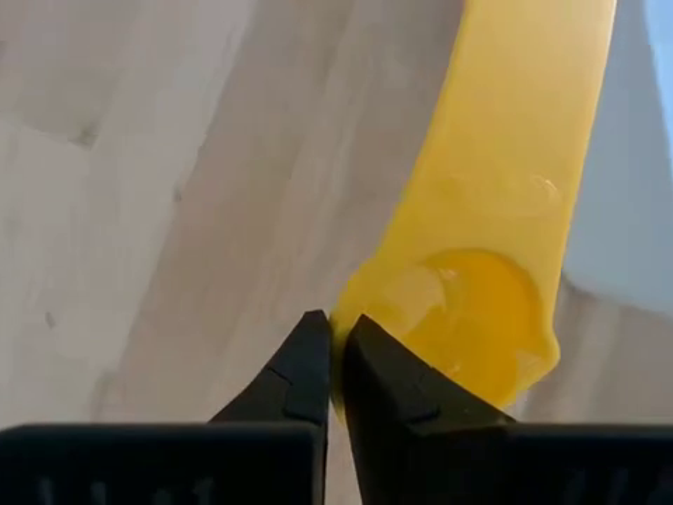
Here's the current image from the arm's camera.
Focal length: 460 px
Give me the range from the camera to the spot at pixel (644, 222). 9.1 in
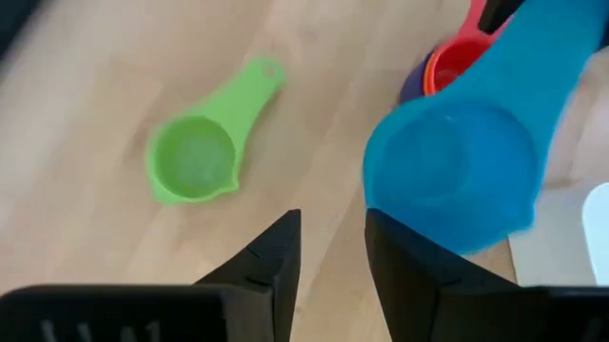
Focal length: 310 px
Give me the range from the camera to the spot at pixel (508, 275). 11.0 in
